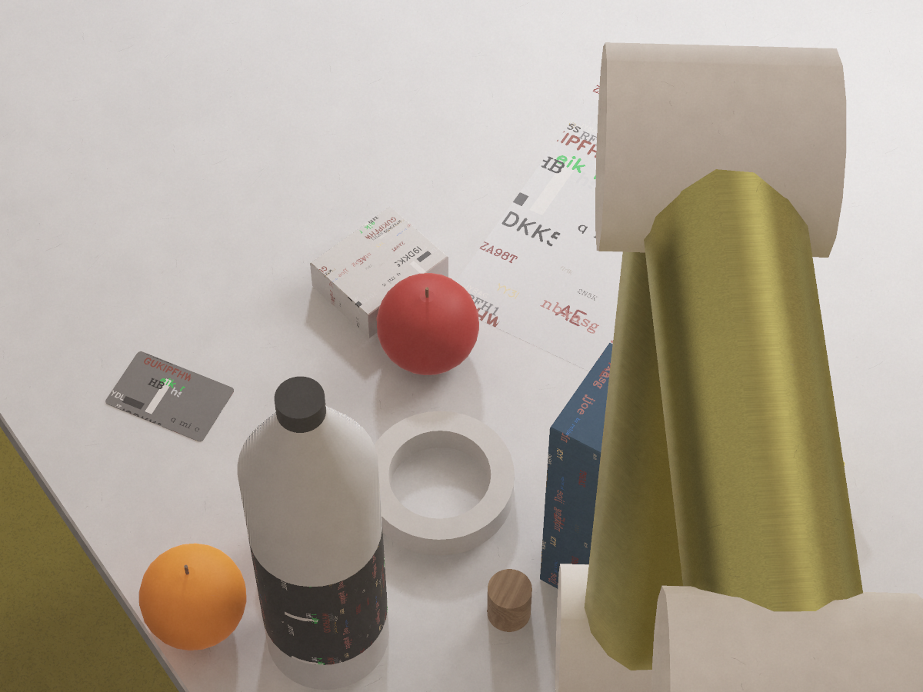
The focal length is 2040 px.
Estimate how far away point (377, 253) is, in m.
1.621
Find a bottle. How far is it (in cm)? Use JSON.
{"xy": [316, 538], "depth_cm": 126.3}
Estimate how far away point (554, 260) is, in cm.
165.7
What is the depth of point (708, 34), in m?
1.798
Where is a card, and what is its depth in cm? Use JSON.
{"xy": [170, 396], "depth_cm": 158.2}
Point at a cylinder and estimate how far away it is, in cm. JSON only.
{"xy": [509, 600], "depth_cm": 144.2}
